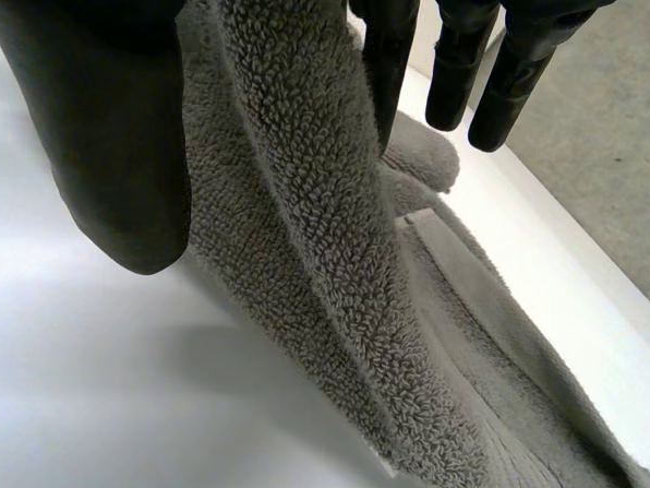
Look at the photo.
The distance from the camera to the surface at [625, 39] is 661 millimetres.
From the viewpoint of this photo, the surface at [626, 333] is 446 millimetres away.
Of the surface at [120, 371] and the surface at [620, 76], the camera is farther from the surface at [620, 76].
